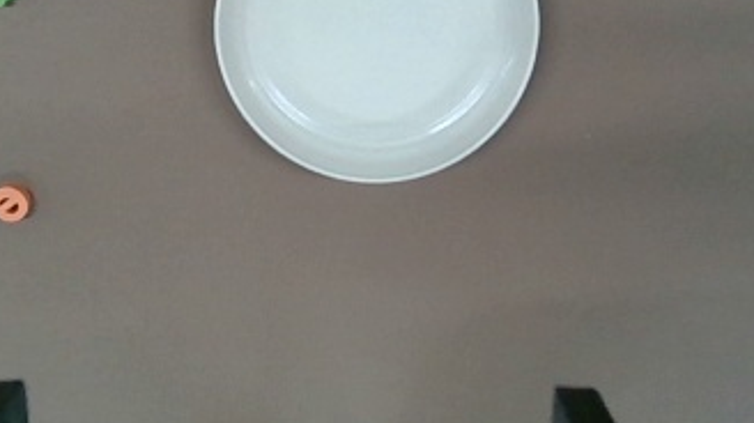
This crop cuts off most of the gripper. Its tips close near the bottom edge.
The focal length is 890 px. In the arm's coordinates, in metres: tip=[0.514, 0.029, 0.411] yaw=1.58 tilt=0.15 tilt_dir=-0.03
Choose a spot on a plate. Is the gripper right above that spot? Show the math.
Plate: at (375, 12)
Going straight down, the gripper lands at: (336, 4)
Offset right in the image ≈ 0.024 m
Offset up in the image ≈ -0.006 m
Image right, in the arm's axes = (cos(yaw), sin(yaw)) = (cos(1.58), sin(1.58)) = (-0.009, 1.000)
Image up, in the arm's axes = (-sin(yaw), cos(yaw)) = (-1.000, -0.009)
Move = offset right × image right + offset up × image up = 0.024 × (-0.009, 1.000) + (-0.006) × (-1.000, -0.009) = (0.006, 0.024) m
New position = tip + move = (0.514, 0.029) + (0.006, 0.024) = (0.520, 0.053) m
Distance to move = √(0.006² + 0.024²) = 0.025 m
Lined up (within 0.02 m)? 0.025 ≥ 0.02, so no
